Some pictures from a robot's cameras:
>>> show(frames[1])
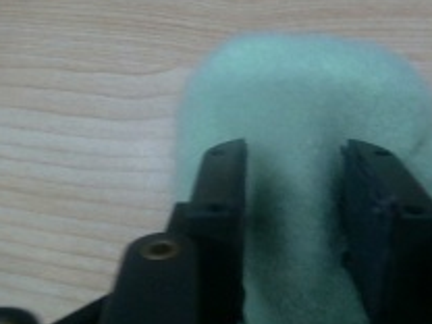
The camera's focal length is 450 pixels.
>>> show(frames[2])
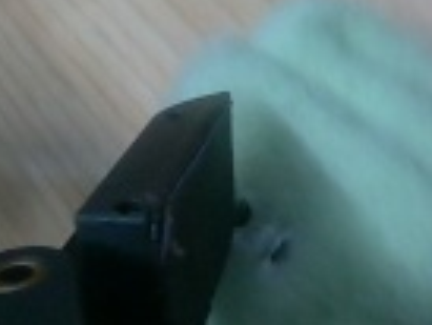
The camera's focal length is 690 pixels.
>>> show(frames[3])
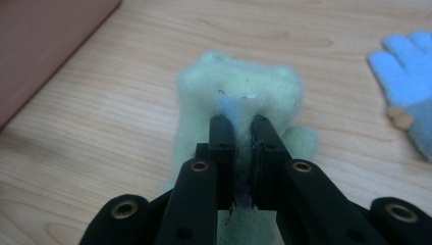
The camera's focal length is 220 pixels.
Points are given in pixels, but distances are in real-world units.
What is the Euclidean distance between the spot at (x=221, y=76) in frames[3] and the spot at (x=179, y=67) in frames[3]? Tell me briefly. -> About 0.120 metres apart.
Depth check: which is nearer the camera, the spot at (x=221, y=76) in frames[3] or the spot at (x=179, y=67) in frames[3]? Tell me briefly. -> That would be the spot at (x=221, y=76) in frames[3].
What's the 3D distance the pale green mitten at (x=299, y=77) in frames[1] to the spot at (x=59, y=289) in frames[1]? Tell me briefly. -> Around 0.090 metres.
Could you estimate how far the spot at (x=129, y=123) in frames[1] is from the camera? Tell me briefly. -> Its depth is about 0.152 metres.
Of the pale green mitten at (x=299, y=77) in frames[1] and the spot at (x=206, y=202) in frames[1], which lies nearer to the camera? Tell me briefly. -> The spot at (x=206, y=202) in frames[1] is in front.
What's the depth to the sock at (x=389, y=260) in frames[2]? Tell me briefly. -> 0.105 metres, roughly.
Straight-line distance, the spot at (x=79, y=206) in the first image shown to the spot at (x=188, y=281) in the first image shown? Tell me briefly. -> Roughly 0.088 metres.
